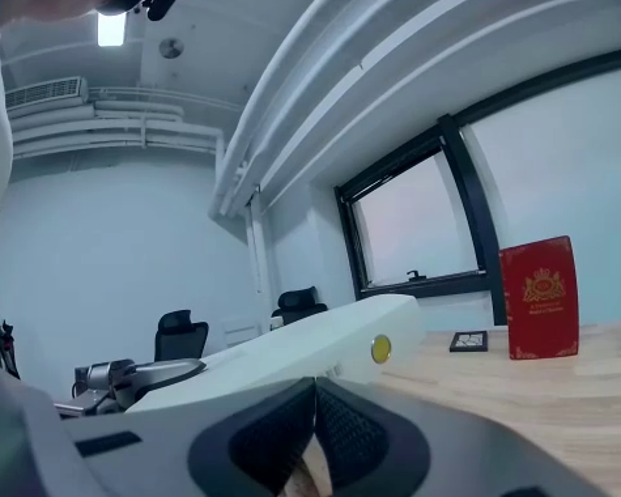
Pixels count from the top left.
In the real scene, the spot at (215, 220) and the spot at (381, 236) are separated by 1.76 metres, point to point.
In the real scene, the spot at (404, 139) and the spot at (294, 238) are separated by 1.08 metres, point to point.
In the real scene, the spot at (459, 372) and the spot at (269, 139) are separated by 1.47 metres, point to point.
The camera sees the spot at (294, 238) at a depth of 1.65 metres.
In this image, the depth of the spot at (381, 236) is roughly 1.36 metres.
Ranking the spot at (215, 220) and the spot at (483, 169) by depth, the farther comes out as the spot at (215, 220).
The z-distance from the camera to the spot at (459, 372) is 0.34 metres.
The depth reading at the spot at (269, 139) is 1.22 metres.
